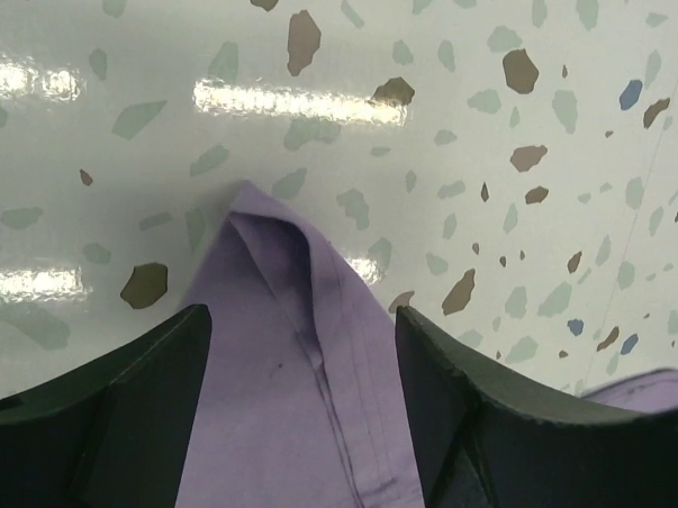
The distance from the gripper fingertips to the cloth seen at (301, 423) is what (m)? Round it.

The gap is 0.08 m.

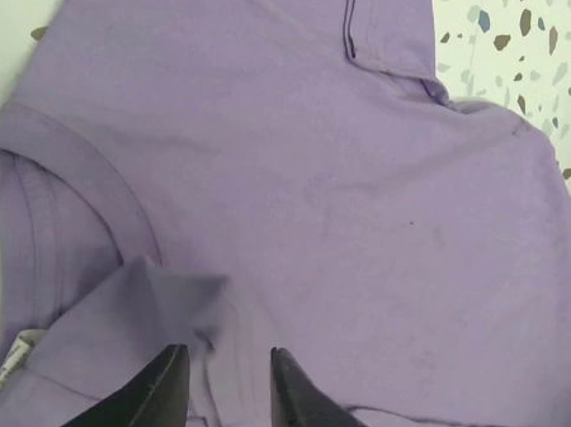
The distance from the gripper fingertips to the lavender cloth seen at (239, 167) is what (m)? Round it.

The gap is 0.16 m.

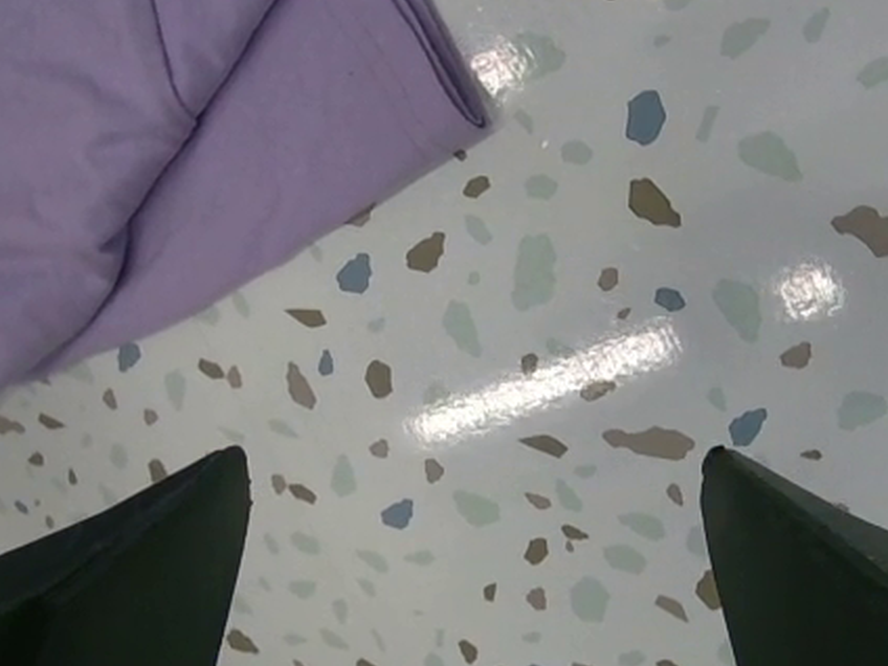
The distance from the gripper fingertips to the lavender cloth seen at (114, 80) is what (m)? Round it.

The gap is 0.22 m.

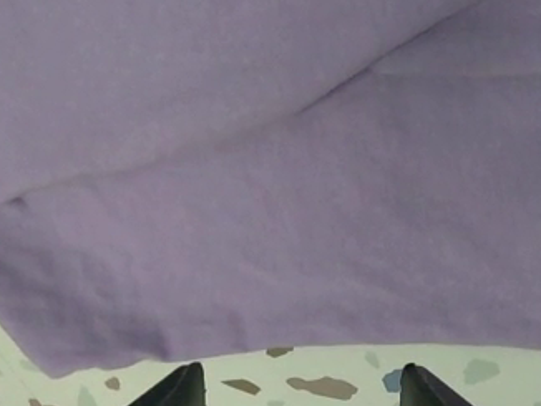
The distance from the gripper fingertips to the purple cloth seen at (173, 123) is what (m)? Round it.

The gap is 0.13 m.

